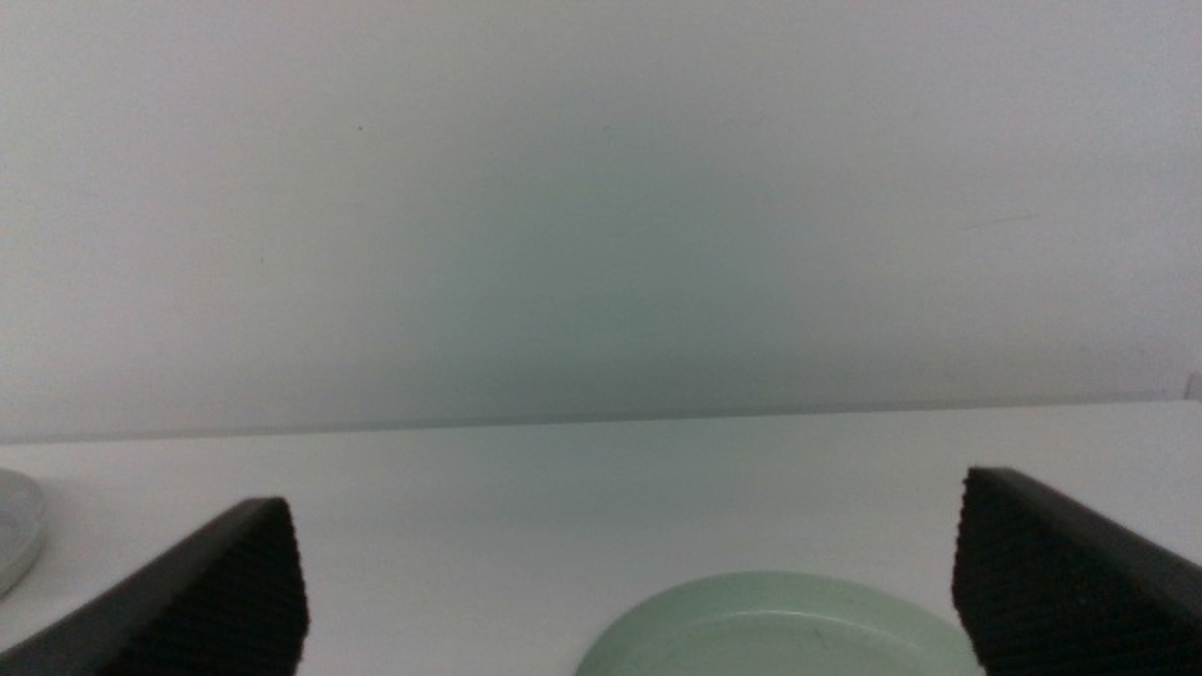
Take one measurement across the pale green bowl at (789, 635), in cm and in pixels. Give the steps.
Actual span ≈ 15.8 cm
Edge pixels: (611, 623), (949, 623)
Span in the image = 949 - 611 = 338 px
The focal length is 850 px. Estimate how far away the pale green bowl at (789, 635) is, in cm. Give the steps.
Distance = focal length × actual span / span in the image = 850 × 15.8 / 338 = 39.7 cm
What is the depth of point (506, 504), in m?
0.518
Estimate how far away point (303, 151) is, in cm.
60.3
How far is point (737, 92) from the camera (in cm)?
59.8
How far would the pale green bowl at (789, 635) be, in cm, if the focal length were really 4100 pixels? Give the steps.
Distance = focal length × actual span / span in the image = 4100 × 15.8 / 338 = 191.7 cm
